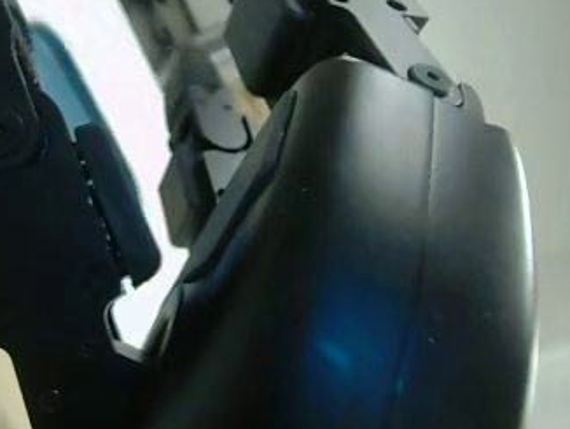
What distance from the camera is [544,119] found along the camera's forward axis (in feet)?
12.668

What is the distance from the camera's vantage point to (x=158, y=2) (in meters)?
3.917

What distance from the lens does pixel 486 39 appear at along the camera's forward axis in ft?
12.045

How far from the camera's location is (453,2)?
358.8 cm

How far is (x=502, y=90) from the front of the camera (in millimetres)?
3783

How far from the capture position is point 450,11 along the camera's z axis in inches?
142.06
